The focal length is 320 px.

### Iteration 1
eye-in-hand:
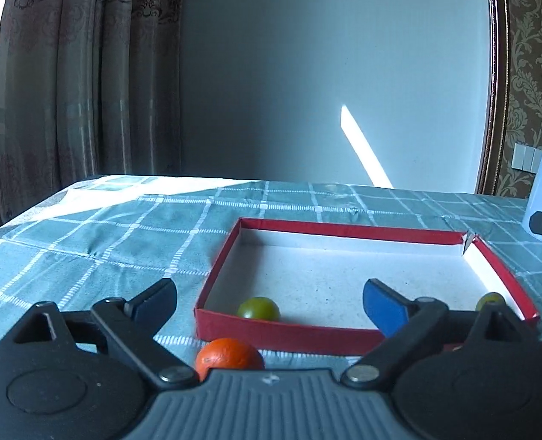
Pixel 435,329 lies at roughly 79 mm from the camera.
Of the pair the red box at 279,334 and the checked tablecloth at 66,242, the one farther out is the checked tablecloth.
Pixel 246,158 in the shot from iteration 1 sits 1278 mm from the camera.
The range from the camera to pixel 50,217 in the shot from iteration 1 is 438 mm.

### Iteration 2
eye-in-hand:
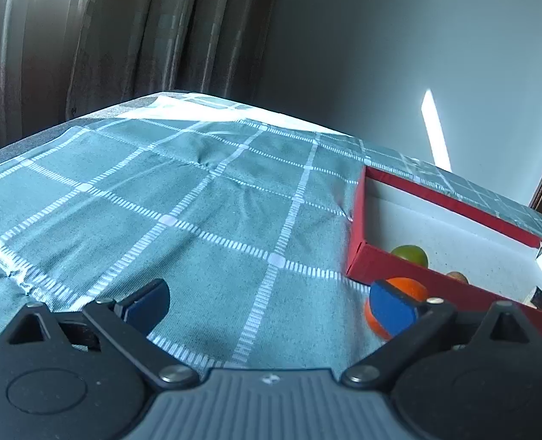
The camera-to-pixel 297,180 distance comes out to 369 mm.
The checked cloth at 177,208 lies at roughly 261 mm from the camera.

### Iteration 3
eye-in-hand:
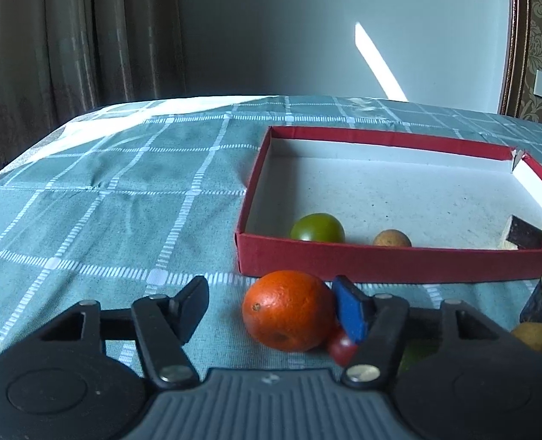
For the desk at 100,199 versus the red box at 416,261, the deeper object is the desk.

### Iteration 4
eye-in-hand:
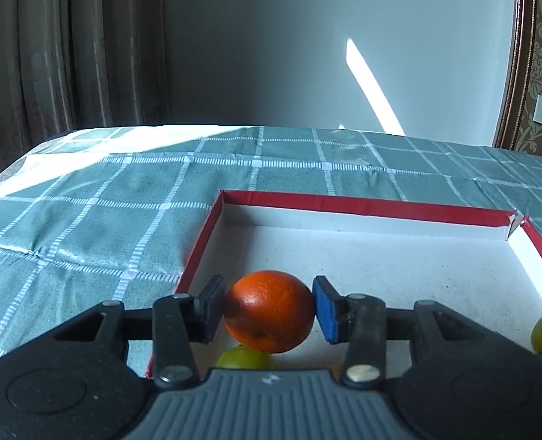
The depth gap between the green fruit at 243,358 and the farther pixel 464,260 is 110 mm.
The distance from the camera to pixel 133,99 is 1008 mm.
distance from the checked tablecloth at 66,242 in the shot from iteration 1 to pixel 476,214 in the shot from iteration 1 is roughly 715 mm
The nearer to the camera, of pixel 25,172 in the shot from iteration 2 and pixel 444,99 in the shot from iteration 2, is pixel 25,172 in the shot from iteration 2.
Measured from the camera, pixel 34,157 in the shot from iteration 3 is 374 mm away.
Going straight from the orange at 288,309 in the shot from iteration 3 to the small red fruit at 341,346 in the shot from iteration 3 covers 32 mm.
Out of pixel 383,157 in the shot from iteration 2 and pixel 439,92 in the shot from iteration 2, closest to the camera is pixel 383,157 in the shot from iteration 2.
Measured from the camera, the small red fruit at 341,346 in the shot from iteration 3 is 137 mm away.
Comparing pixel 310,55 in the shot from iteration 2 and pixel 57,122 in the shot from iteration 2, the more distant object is pixel 310,55 in the shot from iteration 2.
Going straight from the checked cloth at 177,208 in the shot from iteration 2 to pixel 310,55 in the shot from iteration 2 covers 1111 mm.
